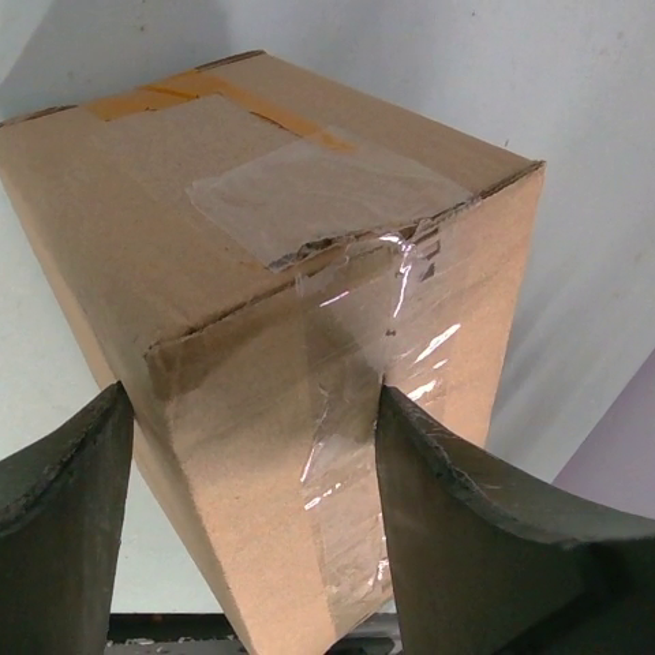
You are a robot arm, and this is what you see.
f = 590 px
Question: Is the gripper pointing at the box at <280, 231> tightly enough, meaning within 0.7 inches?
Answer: no

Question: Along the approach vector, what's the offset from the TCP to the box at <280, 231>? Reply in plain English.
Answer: 0.5 inches along the approach axis.

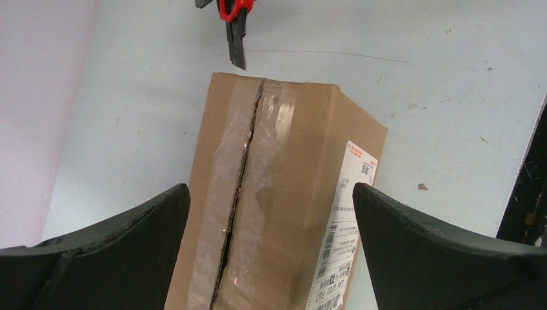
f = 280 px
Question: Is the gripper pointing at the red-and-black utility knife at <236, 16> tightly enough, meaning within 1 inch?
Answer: no

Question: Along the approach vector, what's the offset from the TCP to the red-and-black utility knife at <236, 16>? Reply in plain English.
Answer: 4.4 inches along the approach axis.

